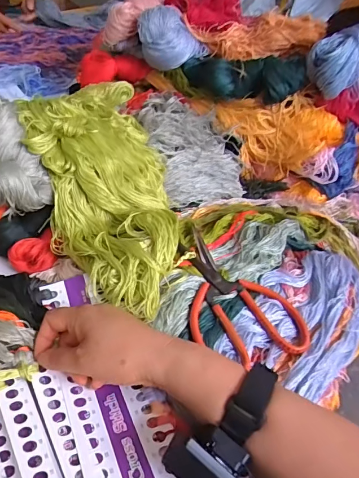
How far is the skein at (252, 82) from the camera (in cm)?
65.7
